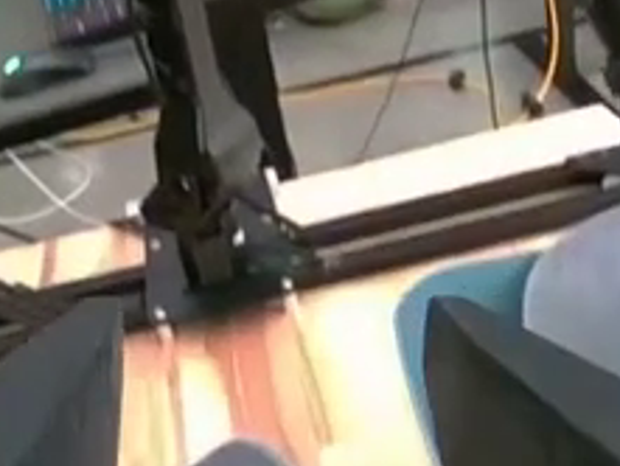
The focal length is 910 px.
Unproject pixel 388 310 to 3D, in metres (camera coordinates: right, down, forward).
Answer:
(0.060, 0.060, 0.745)

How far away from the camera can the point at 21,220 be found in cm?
271.7

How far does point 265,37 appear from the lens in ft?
3.790

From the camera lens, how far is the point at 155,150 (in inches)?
27.30

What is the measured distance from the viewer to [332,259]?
0.794 metres

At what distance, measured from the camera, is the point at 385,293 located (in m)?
0.763

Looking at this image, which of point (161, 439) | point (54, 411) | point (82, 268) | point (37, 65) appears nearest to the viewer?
point (54, 411)

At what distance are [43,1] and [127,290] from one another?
787 millimetres

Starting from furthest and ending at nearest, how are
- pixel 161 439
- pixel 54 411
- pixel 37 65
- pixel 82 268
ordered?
pixel 37 65 > pixel 82 268 > pixel 161 439 > pixel 54 411

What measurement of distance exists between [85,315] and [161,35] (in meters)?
0.558

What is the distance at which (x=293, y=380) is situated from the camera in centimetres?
69.2

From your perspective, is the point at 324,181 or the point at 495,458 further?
the point at 324,181

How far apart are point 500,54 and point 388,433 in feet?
9.192

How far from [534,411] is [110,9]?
1232 millimetres

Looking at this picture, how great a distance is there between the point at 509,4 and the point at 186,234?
312.8 centimetres

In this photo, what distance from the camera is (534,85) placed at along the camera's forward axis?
299.9 centimetres

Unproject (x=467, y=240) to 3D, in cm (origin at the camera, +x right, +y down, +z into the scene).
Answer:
(12.9, 0.5, 79.0)

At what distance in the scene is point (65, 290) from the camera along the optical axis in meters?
0.806

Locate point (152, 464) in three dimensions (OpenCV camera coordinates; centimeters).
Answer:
(-11.2, 16.3, 64.2)

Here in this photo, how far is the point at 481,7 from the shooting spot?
3635 millimetres

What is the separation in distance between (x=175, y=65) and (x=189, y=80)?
0.57 inches
